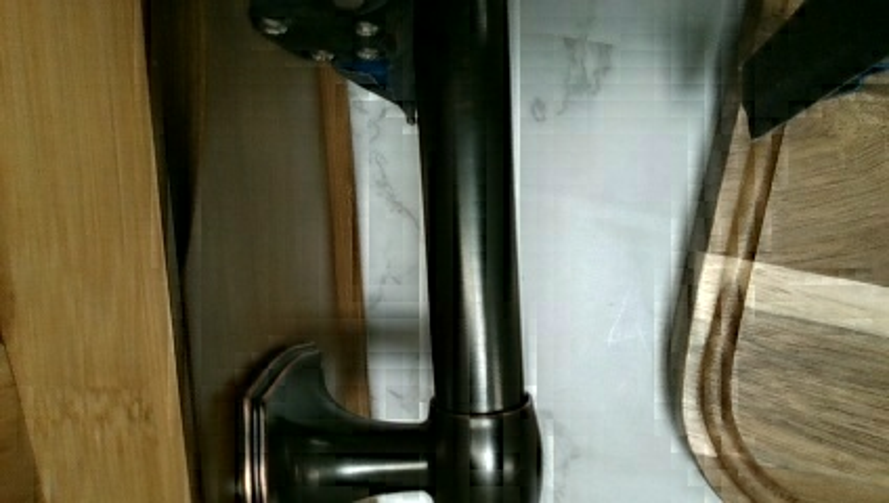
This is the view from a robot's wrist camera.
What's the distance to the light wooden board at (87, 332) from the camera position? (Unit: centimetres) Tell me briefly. The depth is 10.5 cm.
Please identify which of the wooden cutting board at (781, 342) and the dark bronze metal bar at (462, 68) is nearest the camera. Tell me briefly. The closer one is the dark bronze metal bar.
